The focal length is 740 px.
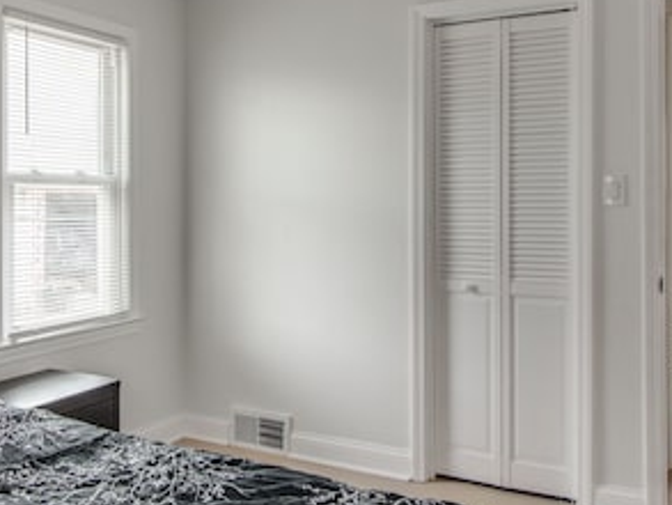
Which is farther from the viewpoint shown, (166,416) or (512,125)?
(166,416)

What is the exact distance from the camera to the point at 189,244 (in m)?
4.21

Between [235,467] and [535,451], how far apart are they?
6.25 feet

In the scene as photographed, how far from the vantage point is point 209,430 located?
4.17 meters

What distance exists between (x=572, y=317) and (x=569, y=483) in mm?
750

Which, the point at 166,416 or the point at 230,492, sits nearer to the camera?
the point at 230,492

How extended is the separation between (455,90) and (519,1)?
49 centimetres

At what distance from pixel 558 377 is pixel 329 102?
1741 mm

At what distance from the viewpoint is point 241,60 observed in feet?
13.1

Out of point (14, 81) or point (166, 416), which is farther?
point (166, 416)

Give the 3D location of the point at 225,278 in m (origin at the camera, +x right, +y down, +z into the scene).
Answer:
(-0.62, 0.15, 4.11)

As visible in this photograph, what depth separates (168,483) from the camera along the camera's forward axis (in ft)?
6.14

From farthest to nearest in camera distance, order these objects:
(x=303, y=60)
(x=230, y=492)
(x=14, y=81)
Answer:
(x=303, y=60)
(x=14, y=81)
(x=230, y=492)

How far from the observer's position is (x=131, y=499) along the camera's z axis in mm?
1773

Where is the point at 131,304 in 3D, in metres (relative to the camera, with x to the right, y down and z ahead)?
(-1.08, 0.27, 3.86)

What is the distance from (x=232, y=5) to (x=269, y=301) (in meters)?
1.63

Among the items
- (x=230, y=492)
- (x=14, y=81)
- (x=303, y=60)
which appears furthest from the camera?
(x=303, y=60)

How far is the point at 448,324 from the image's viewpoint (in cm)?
365

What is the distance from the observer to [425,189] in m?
3.54

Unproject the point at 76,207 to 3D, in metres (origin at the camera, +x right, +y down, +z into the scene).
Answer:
(-1.27, -0.22, 3.55)

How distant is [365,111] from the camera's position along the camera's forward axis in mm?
3669

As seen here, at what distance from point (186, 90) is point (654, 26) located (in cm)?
243

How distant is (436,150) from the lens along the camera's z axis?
3587mm
